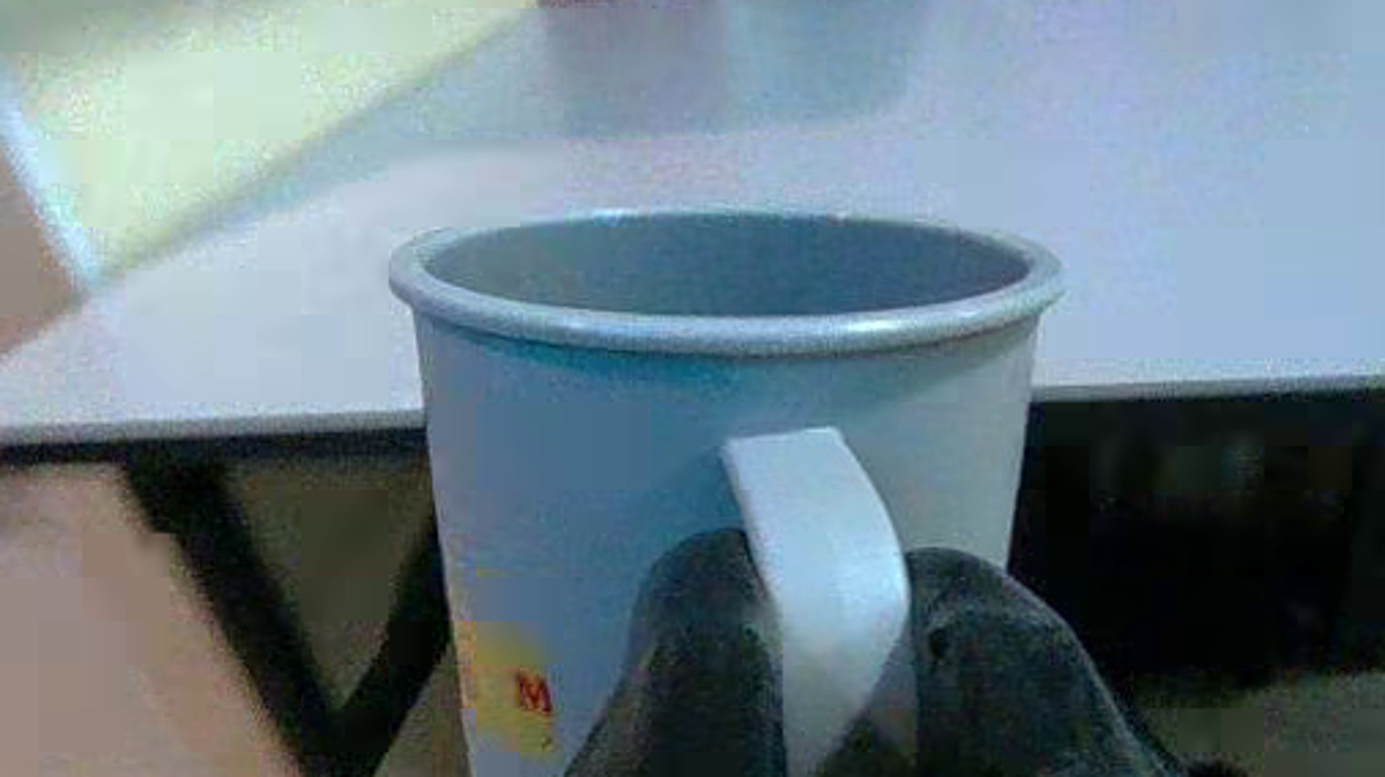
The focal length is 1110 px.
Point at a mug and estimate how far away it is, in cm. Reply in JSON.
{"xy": [650, 381], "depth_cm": 10.0}
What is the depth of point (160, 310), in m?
0.453
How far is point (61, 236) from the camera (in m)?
0.452
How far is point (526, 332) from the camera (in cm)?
10.3
